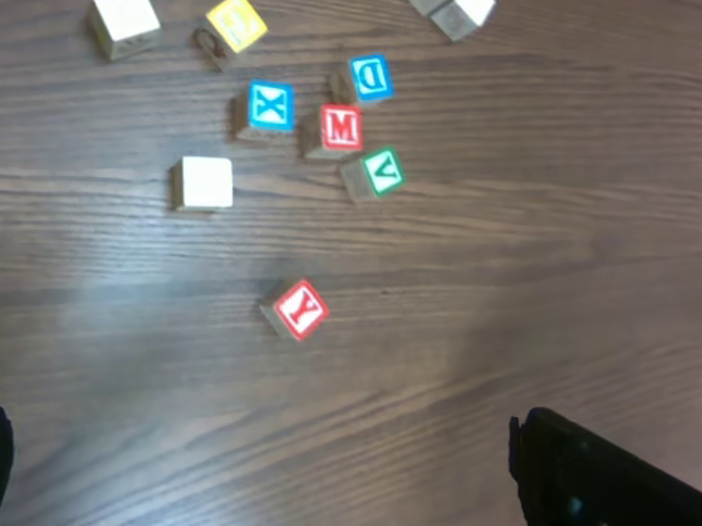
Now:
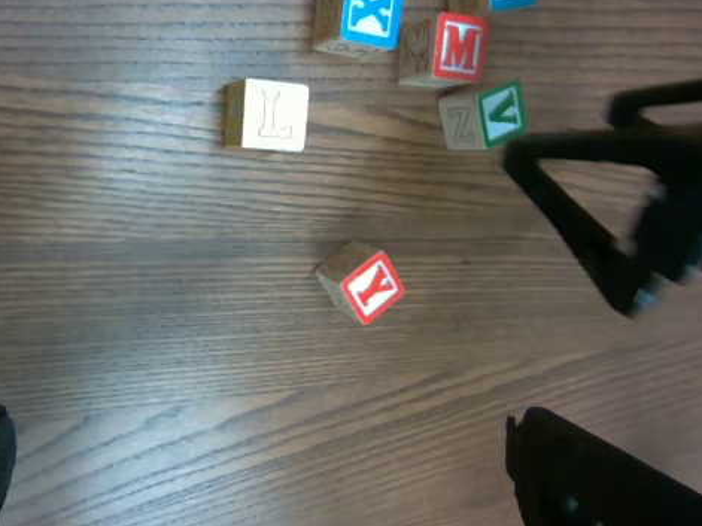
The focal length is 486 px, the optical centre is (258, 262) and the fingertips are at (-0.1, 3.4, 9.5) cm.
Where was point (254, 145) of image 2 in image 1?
[192, 204]
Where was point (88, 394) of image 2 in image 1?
[74, 417]
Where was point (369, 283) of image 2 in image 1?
[298, 306]
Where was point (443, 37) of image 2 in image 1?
[327, 120]
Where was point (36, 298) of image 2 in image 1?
[31, 335]
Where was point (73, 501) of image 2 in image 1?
[66, 519]
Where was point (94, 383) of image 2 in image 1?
[78, 407]
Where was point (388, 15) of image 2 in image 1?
[283, 108]
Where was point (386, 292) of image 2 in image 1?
[313, 312]
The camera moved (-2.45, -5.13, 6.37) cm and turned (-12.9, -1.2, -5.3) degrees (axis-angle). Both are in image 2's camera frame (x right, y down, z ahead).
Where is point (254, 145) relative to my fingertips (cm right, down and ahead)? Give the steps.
In image 1: (192, 204)
Lens distortion: small
Corrected for the turn = (192, 204) rotated by (12.9, 1.2, 5.3) degrees = (210, 83)
Disparity in y = 83 - 145 = -62 px
Pixels from centre = 83 - 262 = -179 px
Depth = (focal length × move down - pixels from centre × move ahead) / disparity = (486 × (-5.13) - (-179) × 6.37) / (-62) = (-2493.18 - (-1140.23)) / (-62) = -1352.95 / (-62) = 21.8 cm
Right of the camera = (x - centre x) × depth / focal length = (254 - 258) × 21.8 / 486 = -0.2 cm
Down from the camera = (y - centre y) × depth / focal length = (145 - 262) × 21.8 / 486 = -5.2 cm
From the fingertips = (right, down, depth) - fingertips = (-0.2, -5.2, 21.8) - (-0.1, 3.4, 9.5) = (-0.1, -8.6, 12.3) cm
Between the fingers? no
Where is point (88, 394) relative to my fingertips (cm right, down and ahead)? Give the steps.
In image 1: (74, 417)
Lens distortion: small
Corrected for the turn = (74, 417) rotated by (12.9, 1.2, 5.3) degrees = (85, 286)
Disparity in y = 286 - 394 = -108 px
Pixels from centre = 286 - 262 = 24 px
Depth = (focal length × move down - pixels from centre × move ahead) / disparity = (486 × (-5.13) - 24 × 6.37) / (-108) = (-2493.18 - 152.88) / (-108) = -2646.06 / (-108) = 24.5 cm
Right of the camera = (x - centre x) × depth / focal length = (88 - 258) × 24.5 / 486 = -8.6 cm
Down from the camera = (y - centre y) × depth / focal length = (394 - 262) × 24.5 / 486 = 6.7 cm
From the fingertips = (right, down, depth) - fingertips = (-8.6, 6.7, 24.5) - (-0.1, 3.4, 9.5) = (-8.5, 3.3, 15.0) cm
Between the fingers? no
